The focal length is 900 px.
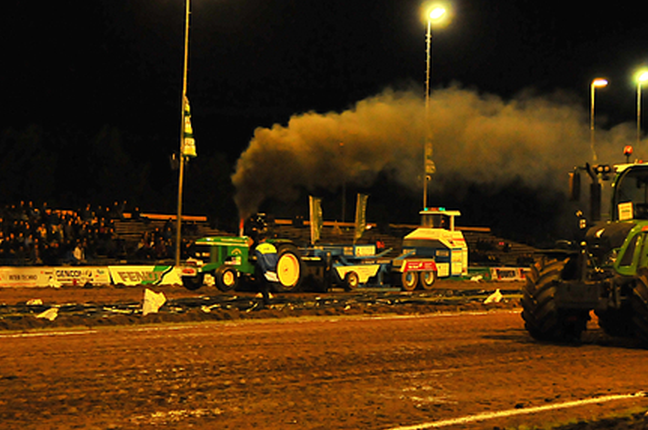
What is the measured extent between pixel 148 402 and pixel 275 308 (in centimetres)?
1025

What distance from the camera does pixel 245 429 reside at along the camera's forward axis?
737cm

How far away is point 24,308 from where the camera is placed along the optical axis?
58.0ft

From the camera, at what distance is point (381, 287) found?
27593 mm

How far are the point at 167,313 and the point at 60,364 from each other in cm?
659

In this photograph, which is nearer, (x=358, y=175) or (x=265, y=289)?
(x=265, y=289)

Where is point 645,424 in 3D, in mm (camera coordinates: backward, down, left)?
(-6898, 1618, -2481)

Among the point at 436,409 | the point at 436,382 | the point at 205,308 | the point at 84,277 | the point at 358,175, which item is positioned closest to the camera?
the point at 436,409

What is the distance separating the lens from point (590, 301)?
40.5 feet

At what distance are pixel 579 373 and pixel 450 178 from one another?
26.7 m

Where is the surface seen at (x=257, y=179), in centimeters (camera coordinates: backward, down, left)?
(-3015, -118, 220)

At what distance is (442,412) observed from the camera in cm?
815

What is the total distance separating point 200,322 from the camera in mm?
16777

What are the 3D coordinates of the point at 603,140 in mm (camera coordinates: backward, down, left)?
(-35347, -2944, -11070)

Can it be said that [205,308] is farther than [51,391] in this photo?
Yes

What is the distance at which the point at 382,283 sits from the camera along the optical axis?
2800cm

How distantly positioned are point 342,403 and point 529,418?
5.76ft

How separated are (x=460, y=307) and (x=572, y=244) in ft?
25.1

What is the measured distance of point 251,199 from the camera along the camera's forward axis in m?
30.1

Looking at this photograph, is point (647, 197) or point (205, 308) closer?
point (647, 197)

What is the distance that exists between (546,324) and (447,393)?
4.60 m

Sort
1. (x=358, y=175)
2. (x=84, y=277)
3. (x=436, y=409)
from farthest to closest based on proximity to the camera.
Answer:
(x=358, y=175) > (x=84, y=277) > (x=436, y=409)

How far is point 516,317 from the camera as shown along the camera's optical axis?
18809mm
